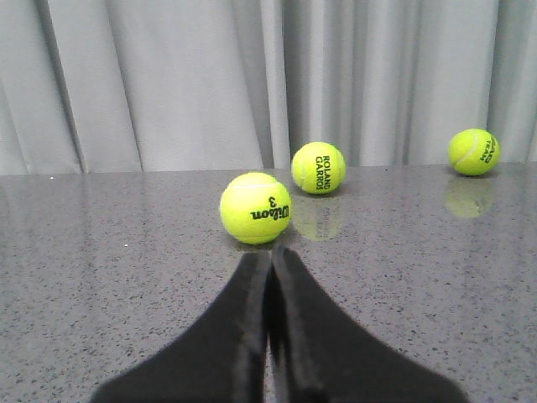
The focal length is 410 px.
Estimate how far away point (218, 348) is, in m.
0.069
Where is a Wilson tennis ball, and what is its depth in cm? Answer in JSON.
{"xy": [256, 205], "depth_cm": 36.4}
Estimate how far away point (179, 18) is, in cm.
59.5
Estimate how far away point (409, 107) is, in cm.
65.5
